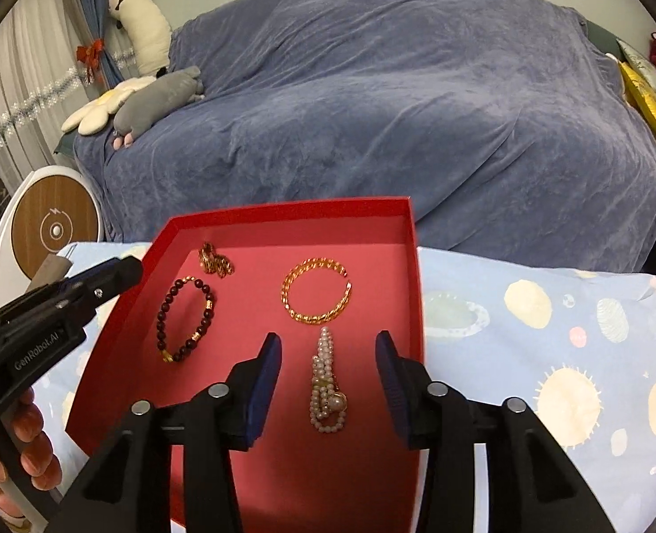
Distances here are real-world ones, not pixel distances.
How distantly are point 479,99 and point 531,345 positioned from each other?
60.3 cm

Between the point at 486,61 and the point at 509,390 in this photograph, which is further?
the point at 486,61

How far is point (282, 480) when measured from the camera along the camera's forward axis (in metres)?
0.126

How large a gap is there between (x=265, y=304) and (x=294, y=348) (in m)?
0.048

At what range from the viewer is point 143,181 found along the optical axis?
0.755 meters

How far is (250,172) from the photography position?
26.12 inches

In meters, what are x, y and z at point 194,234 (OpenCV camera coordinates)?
(-0.142, -0.034, 0.264)

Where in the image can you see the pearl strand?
(327,385)

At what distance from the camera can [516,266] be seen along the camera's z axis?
0.199 meters

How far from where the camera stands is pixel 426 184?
558 mm

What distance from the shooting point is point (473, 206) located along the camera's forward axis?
553mm

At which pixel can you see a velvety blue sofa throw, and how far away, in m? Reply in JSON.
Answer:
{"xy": [371, 112], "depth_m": 0.525}

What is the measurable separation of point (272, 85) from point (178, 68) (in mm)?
701

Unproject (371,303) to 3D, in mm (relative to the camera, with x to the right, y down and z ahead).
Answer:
(32, 28, 200)

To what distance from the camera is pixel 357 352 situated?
0.582 feet

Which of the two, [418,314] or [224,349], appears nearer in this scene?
[418,314]

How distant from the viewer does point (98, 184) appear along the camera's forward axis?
0.805 m

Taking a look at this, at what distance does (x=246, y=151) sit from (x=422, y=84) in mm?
489

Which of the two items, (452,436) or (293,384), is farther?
(293,384)
